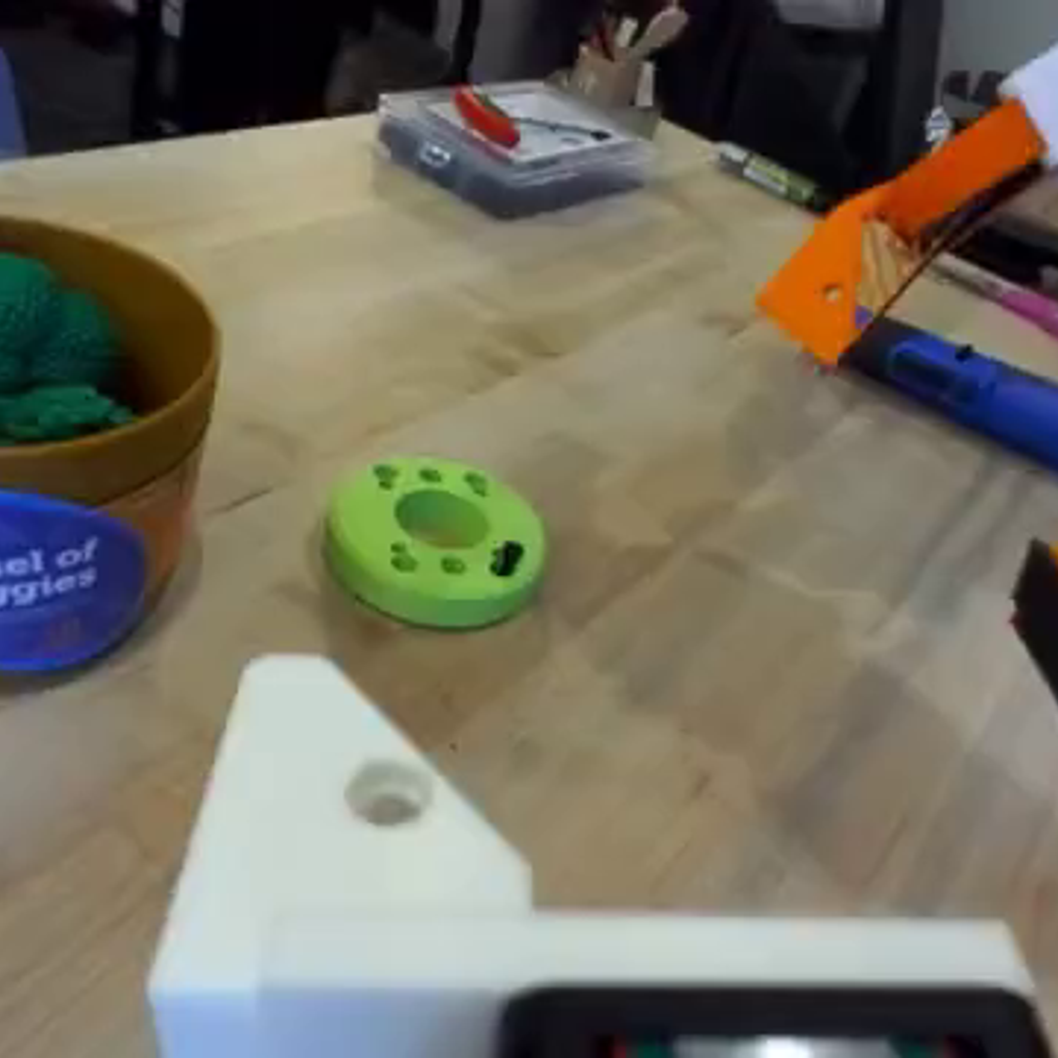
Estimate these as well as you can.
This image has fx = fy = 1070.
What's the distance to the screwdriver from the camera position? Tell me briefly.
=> Approximately 0.635 m.
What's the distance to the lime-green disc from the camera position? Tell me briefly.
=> Approximately 0.443 m.
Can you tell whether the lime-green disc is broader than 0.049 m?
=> yes
